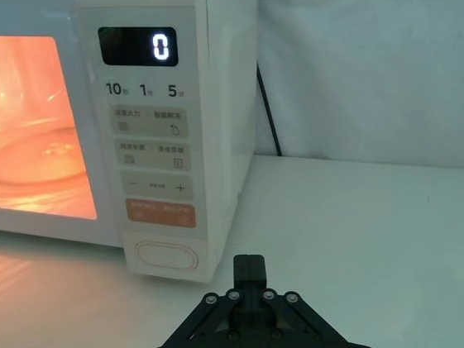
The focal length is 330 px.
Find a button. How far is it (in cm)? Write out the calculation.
Location: (155, 253)
Edge pixels: (136, 251), (197, 259)
Size in the image = √((197 − 136)² + (259 − 251)²) = 62 px
Actual size ≈ 5.6 cm
Depth = focal length × actual size / size in the image = 330 × 5.6 / 62 = 29.8 cm
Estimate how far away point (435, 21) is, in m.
0.412
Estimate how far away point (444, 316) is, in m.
0.279
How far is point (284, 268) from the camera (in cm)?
32.9
